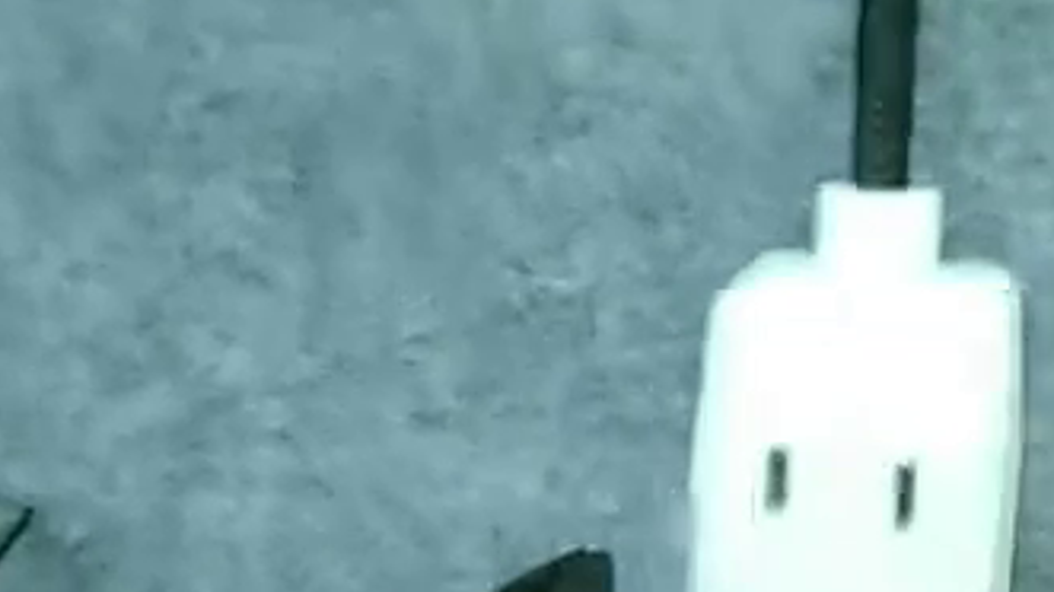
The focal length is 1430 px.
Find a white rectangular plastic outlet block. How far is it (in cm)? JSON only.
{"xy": [858, 501], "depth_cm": 13.2}
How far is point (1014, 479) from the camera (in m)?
0.133
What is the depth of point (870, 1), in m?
0.131
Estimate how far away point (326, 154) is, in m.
0.147
